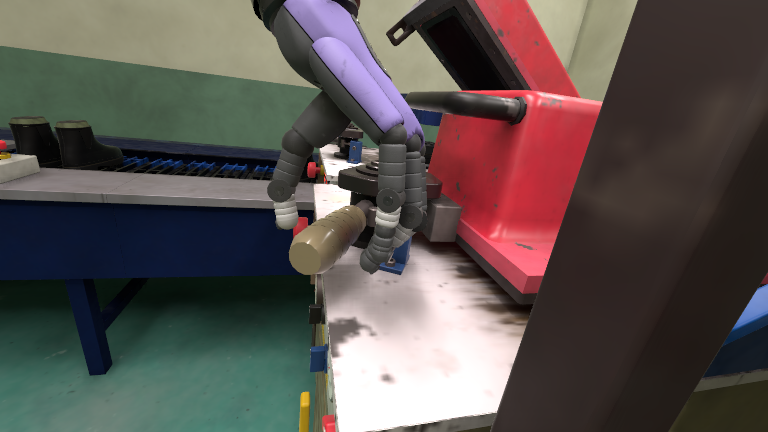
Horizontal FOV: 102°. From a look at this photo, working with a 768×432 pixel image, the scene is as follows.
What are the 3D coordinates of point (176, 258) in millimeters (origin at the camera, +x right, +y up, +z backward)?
(-696, -143, -1041)

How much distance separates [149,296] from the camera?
1580 mm

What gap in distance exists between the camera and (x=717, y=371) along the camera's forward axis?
0.208 metres

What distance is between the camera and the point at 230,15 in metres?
1.875

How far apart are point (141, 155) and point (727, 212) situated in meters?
1.925

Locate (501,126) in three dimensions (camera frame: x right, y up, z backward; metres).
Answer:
(0.108, 0.083, -0.287)

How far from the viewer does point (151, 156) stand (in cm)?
151.4

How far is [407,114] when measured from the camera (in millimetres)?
175

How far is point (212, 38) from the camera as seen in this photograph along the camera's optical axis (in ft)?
6.219

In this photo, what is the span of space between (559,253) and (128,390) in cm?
152.5

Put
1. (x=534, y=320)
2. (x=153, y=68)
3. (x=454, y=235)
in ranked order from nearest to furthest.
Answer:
(x=534, y=320)
(x=454, y=235)
(x=153, y=68)

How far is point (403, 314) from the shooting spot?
231 millimetres

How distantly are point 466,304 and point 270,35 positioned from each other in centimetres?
223.4

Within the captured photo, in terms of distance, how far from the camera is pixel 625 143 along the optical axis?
0.068 metres

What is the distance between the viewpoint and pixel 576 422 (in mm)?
78

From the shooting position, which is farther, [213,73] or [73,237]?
[213,73]

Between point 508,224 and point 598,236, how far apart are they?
0.216m

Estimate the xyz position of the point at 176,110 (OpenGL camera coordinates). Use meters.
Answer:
(-1.326, 0.674, -1.984)

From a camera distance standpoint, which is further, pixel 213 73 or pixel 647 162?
pixel 213 73

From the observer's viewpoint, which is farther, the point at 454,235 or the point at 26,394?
the point at 26,394

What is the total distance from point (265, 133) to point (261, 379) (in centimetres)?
157.2

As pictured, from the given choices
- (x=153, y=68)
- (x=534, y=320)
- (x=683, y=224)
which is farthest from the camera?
(x=153, y=68)

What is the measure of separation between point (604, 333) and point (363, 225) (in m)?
0.213
